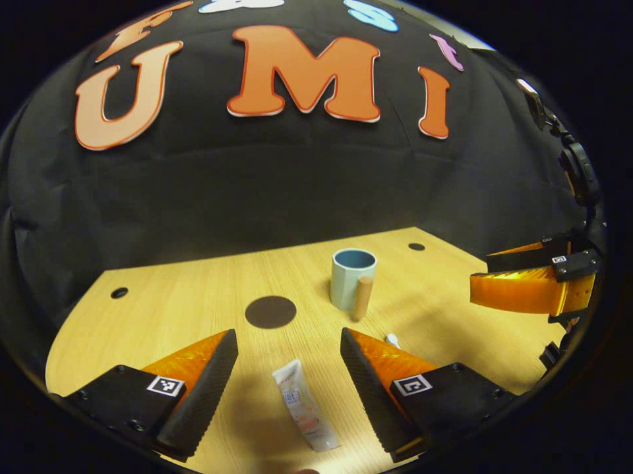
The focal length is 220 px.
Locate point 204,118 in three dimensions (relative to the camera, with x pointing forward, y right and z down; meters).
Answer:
(0.284, -0.193, -0.249)

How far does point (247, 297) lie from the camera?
14.18 inches

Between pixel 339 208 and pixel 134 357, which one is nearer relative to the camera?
pixel 134 357

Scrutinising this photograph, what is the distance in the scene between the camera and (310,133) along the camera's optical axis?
38.0 cm

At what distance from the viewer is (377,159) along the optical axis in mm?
471

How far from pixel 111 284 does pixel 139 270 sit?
0.094m

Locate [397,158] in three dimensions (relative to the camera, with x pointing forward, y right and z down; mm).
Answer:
(487, 215, -228)

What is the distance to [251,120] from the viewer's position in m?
0.323

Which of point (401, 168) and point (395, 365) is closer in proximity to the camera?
point (395, 365)

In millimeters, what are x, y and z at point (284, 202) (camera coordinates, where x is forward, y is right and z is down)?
(459, -70, -88)

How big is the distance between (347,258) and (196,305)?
290mm

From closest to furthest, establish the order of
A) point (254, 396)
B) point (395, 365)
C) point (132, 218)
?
point (395, 365) < point (254, 396) < point (132, 218)

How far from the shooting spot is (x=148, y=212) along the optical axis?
34.1 centimetres

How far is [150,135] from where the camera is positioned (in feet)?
0.845

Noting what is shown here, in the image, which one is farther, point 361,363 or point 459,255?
point 459,255

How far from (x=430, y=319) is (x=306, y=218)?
37.0 cm

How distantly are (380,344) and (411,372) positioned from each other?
0.039 meters

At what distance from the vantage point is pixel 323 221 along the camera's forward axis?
0.526 meters

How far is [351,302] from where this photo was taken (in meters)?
0.320

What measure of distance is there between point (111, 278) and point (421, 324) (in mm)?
717

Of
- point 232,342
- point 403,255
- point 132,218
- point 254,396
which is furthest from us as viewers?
point 403,255

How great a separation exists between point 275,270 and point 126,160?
421mm

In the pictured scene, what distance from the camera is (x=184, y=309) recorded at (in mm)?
309
